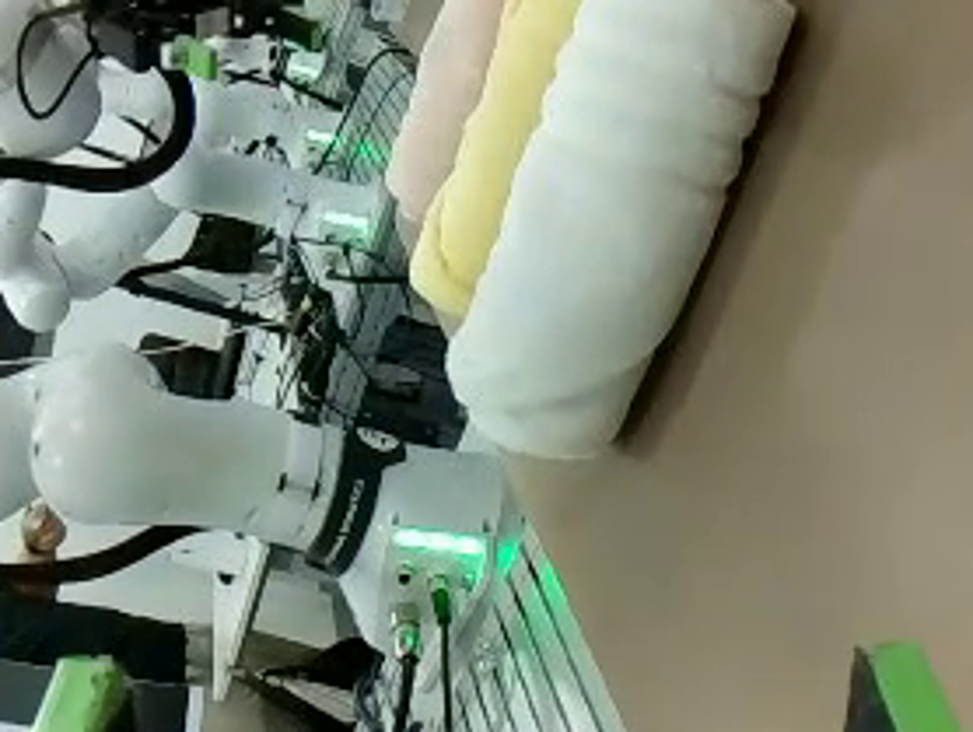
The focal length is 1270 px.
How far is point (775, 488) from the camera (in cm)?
41.9
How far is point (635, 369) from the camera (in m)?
0.516
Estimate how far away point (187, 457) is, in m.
0.983
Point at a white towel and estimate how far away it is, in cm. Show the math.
Location: (617, 208)
Endpoints: (518, 166), (705, 254)
Apparent size = sqrt((705 - 518)^2 + (254 - 166)^2) = 207 px
Actual size ≈ 8.3 cm
Depth = focal length * actual size / apparent size = 1270 * 8.3 / 207 = 50.9 cm
